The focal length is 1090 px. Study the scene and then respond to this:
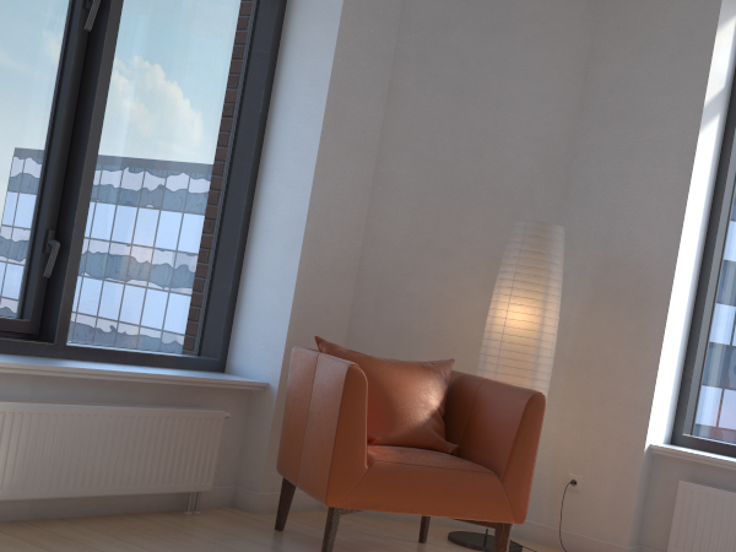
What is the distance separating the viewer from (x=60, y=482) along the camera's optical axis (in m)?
4.12

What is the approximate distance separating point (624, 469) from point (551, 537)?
520 mm

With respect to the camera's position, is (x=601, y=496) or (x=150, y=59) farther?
(x=601, y=496)

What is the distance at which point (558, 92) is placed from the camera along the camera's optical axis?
557cm

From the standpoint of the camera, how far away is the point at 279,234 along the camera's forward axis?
5117mm

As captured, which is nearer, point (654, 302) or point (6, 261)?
point (6, 261)

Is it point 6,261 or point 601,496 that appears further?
point 601,496

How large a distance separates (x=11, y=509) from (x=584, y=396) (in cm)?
274

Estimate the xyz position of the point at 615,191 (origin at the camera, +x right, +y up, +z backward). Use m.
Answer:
(1.23, 0.42, -5.40)

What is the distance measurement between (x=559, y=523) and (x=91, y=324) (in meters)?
2.45

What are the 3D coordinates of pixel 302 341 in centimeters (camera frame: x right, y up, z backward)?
(-31, -31, -511)

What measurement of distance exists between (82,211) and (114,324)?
59cm

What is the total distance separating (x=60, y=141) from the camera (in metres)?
4.42

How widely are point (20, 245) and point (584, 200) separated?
2725 mm

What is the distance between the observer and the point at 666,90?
5.32 m

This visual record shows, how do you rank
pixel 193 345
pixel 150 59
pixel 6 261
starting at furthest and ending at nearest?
pixel 193 345, pixel 150 59, pixel 6 261

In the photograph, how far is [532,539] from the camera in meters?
5.39

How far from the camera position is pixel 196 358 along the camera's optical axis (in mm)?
5045

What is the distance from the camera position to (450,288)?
5.46 meters

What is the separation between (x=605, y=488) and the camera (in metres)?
5.22

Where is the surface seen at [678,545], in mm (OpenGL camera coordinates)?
(1466, -1268, -5009)

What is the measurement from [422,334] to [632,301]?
105 centimetres

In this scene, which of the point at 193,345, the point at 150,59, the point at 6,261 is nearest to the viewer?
the point at 6,261
